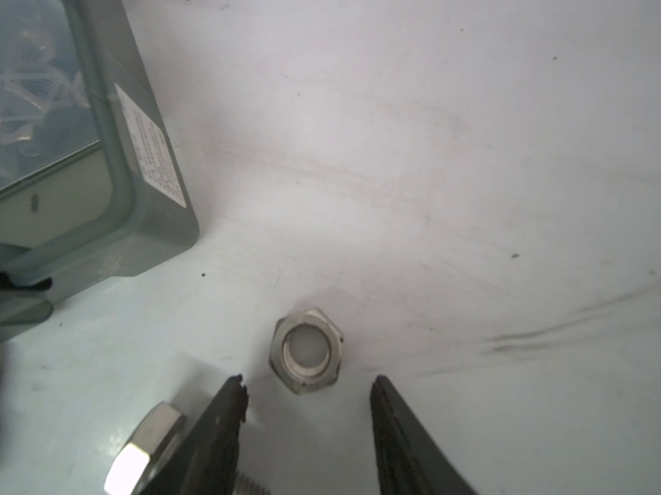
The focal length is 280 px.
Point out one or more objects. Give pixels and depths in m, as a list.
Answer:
- silver bolt (146,446): 0.080 m
- organizer box (150,232): 0.077 m
- silver nut (307,351): 0.104 m

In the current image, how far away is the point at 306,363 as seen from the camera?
0.104m

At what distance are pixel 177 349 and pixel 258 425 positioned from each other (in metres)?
0.041

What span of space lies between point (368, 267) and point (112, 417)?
111 millimetres

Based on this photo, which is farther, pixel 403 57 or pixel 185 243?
pixel 403 57

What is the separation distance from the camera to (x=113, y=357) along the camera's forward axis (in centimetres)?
10.4

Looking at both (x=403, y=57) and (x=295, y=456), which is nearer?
(x=295, y=456)

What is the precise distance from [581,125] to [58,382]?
0.227 metres

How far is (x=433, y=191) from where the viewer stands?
0.370ft

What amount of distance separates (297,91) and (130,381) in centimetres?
13.1

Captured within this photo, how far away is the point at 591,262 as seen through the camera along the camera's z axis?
10.9 centimetres

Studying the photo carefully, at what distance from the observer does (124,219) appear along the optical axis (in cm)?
6.4

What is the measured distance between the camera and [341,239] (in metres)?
0.110

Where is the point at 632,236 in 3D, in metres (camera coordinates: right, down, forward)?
(0.106, -0.004, 0.110)

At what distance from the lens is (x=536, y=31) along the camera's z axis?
0.402 feet

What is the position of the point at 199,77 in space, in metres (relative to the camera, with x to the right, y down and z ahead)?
(-0.061, -0.074, 0.121)

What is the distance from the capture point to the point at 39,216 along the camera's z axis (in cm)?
11.2
